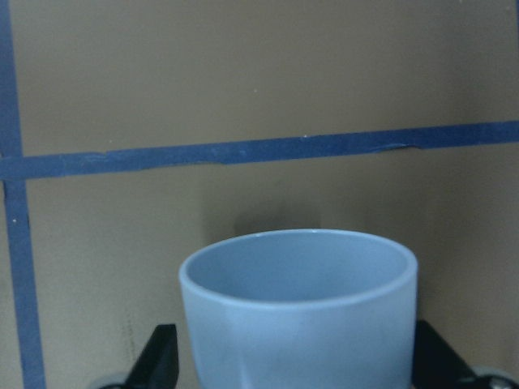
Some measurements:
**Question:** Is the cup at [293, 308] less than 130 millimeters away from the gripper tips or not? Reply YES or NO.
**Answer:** YES

